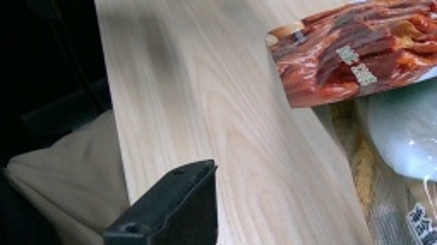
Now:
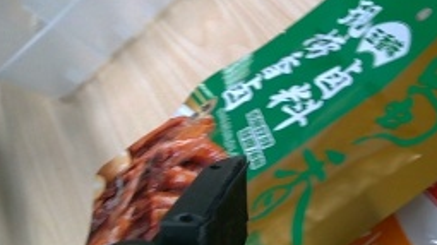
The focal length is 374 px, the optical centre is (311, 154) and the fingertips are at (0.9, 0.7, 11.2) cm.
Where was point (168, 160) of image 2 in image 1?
[372, 9]
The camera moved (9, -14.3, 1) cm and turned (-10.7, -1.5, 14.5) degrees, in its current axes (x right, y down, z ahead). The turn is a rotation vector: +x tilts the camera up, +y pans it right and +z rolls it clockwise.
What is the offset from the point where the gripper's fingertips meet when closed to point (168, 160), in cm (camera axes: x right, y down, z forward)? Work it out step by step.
Match in image 1: (372, 9)
Lens distortion: small
With the camera's turn undone = (372, 9) rotated by (10.7, 1.5, -14.5) degrees = (337, -92)
Shift in y = -92 - 160 = -252 px
Pixels from centre = -92 - 154 = -246 px
Depth = (focal length × move down - pixels from centre × move ahead) / shift = (374 × (-14.3) - (-246) × 1) / (-252) = (-5348.2 - (-246)) / (-252) = -5102.2 / (-252) = 20.2 cm
Right of the camera = (x - centre x) × depth / focal length = (168 - 311) × 20.2 / 374 = -7.7 cm
Down from the camera = (y - centre y) × depth / focal length = (160 - 154) × 20.2 / 374 = 0.3 cm
From the fingertips = (right, down, depth) - fingertips = (-7.7, 0.3, 20.2) - (0.9, 0.7, 11.2) = (-8.6, -0.4, 9.0) cm
Between the fingers? no
